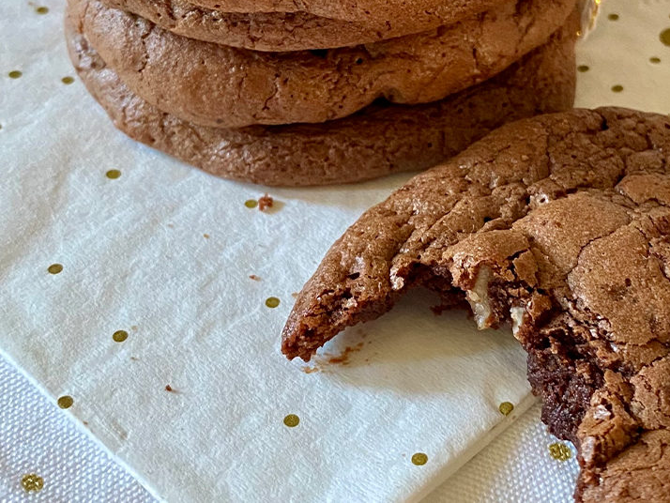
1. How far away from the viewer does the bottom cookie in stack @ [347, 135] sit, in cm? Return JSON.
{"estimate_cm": 22.3}
